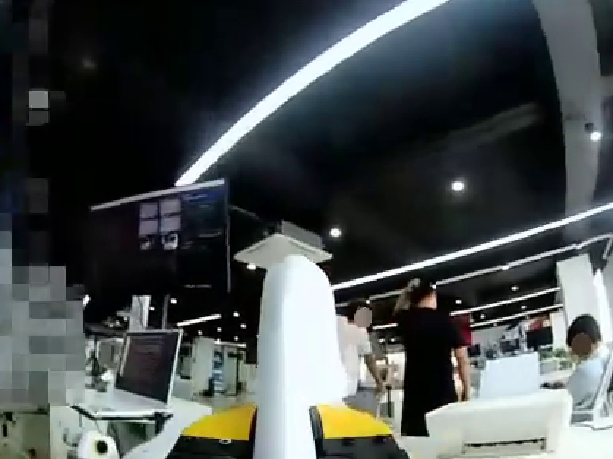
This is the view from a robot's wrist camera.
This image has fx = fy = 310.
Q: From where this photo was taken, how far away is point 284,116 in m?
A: 2.50 metres.
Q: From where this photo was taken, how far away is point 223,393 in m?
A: 4.62 metres.
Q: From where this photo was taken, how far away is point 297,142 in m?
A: 2.75 metres.
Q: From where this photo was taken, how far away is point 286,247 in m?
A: 3.59 metres.
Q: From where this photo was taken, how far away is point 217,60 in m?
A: 2.01 metres.
